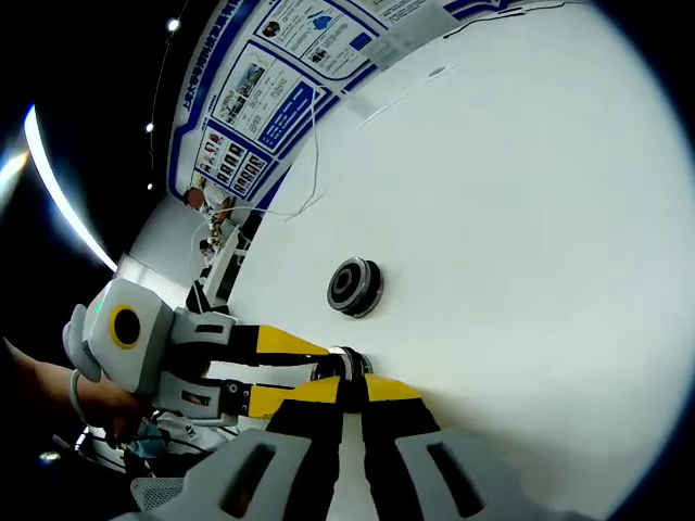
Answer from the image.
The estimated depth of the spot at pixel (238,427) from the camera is twenty-three centimetres.
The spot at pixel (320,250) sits twenty-seven centimetres from the camera.
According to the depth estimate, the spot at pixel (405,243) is seventeen centimetres from the camera.
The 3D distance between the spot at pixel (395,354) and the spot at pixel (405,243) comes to eight centimetres.
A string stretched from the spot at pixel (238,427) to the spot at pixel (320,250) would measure twenty-seven centimetres.
